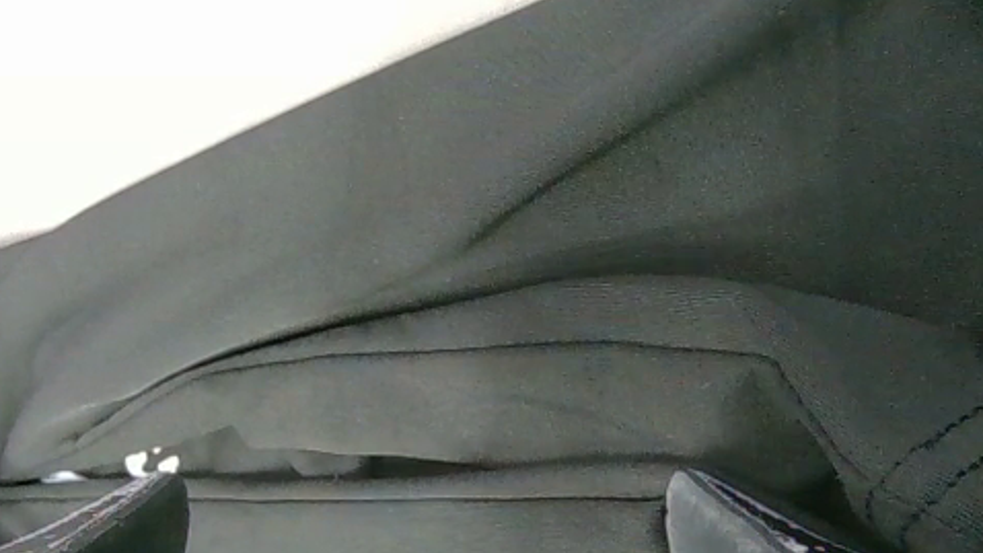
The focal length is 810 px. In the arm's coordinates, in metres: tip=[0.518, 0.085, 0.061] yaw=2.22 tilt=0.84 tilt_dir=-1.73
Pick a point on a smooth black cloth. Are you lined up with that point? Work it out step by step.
Smooth black cloth: pixel (611, 249)
Going straight down, the gripper lands at: (533, 430)
Error right in the image ≈ 0.016 m
Error up in the image ≈ 0.042 m
Image right, in the arm's axes = (cos(yaw), sin(yaw)) = (cos(2.22), sin(2.22)) = (-0.605, 0.797)
Image up, in the arm's axes = (-sin(yaw), cos(yaw)) = (-0.797, -0.605)
Move = error right × image right + error up × image up = 0.016 × (-0.605, 0.797) + 0.042 × (-0.797, -0.605) = (-0.043, -0.013) m
New position = tip + move = (0.518, 0.085) + (-0.043, -0.013) = (0.475, 0.072) m
Distance to move = √((-0.043)² + (-0.013)²) = 0.045 m
Lined up (within 0.02 m)? 0.045 ≥ 0.02, so no
